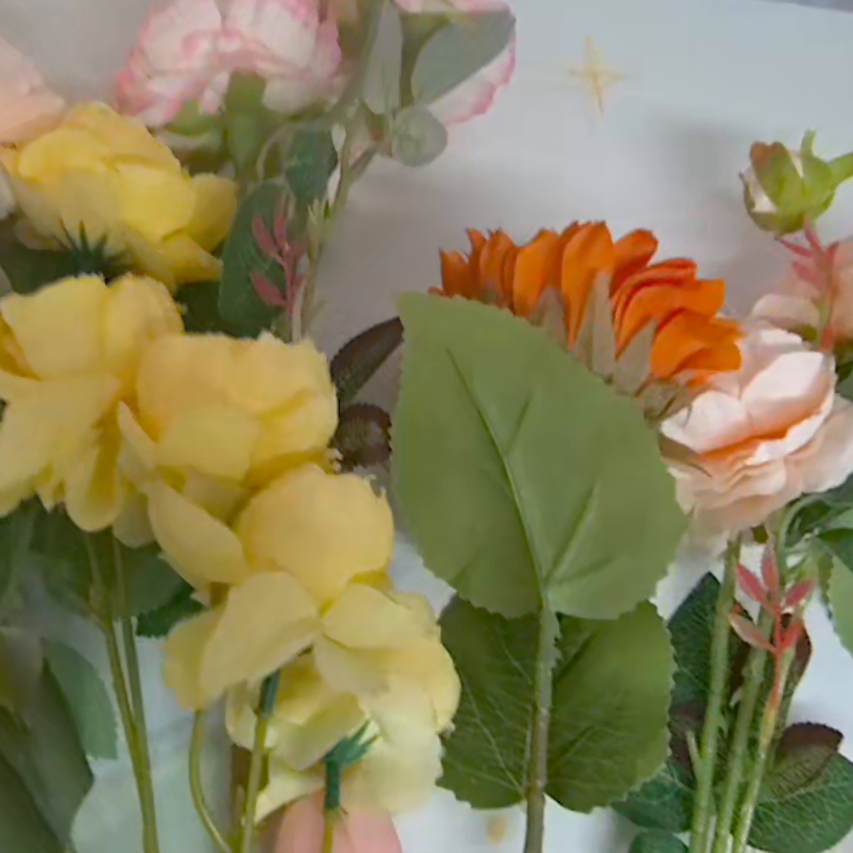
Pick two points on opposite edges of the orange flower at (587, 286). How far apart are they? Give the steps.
Real span ≈ 7.4 cm
Opposite edges: (491, 232), (735, 369)
Span in the image = sqrt((735 - 491)^2 + (369 - 232)^2) = 280 px
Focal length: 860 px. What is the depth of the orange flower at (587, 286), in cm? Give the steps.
Depth = focal length * real span / span in the image = 860 * 7.4 / 280 = 22.7 cm
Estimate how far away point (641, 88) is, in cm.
34.8
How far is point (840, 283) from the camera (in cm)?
26.4
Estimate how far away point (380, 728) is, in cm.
21.3
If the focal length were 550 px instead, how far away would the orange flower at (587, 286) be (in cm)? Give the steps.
Depth = focal length * real span / span in the image = 550 * 7.4 / 280 = 14.5 cm
